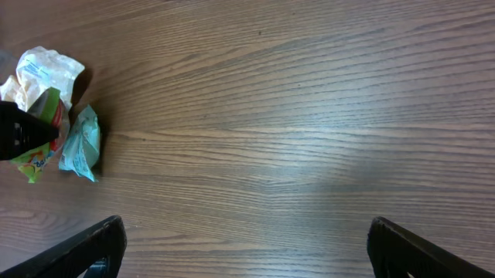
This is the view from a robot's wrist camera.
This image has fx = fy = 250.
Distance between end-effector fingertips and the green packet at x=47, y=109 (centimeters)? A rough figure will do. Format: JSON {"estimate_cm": 40}
